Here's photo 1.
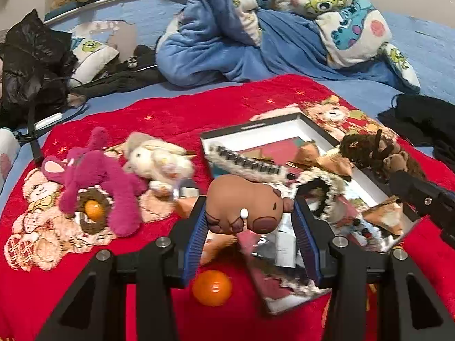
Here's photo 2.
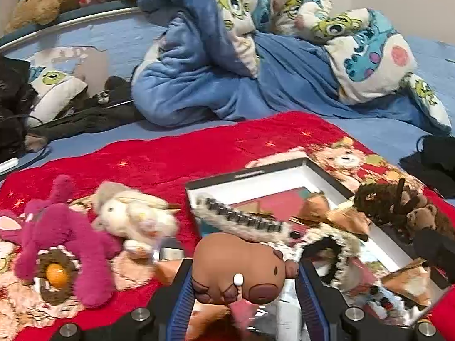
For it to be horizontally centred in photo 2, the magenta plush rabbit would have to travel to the right.
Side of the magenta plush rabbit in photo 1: left.
